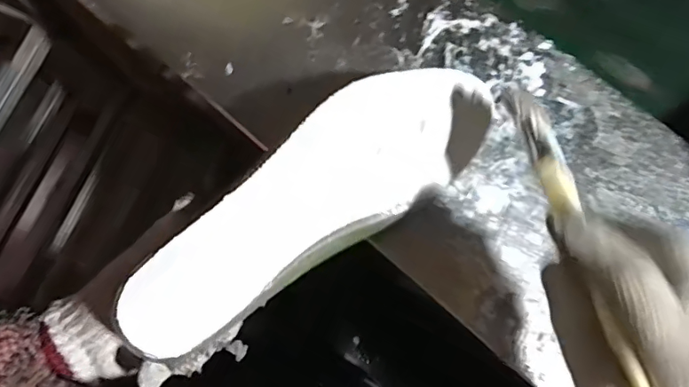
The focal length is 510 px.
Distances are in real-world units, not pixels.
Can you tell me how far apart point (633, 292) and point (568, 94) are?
0.228m

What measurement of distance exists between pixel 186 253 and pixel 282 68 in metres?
0.181

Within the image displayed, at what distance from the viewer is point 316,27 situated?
1.332ft

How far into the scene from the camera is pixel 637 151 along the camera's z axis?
1.272 feet

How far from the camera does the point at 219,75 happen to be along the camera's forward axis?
39.8cm

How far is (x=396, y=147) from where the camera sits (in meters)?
0.309

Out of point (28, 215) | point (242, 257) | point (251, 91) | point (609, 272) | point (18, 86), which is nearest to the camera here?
point (609, 272)

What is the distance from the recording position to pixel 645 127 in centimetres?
39.2

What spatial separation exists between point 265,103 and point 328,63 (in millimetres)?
59

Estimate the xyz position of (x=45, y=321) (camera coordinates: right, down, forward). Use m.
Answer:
(-0.188, 0.081, 0.323)

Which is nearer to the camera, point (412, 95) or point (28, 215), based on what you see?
point (412, 95)

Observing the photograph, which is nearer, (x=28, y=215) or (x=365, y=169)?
(x=365, y=169)

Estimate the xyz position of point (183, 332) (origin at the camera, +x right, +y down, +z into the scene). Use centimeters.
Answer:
(-8.7, 7.5, 27.7)

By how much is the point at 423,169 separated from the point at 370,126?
42 millimetres

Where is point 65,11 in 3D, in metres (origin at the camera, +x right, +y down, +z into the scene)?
(-0.322, -0.209, 0.581)

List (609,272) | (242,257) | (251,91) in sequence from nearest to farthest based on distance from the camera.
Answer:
(609,272), (242,257), (251,91)

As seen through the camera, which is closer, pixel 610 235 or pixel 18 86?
pixel 610 235

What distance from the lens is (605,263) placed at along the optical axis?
22.1 cm

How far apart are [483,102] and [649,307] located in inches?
6.75

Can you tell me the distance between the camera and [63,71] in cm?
87.7

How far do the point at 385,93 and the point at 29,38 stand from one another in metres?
0.498

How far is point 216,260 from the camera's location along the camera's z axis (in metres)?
0.285

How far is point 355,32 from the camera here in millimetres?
406
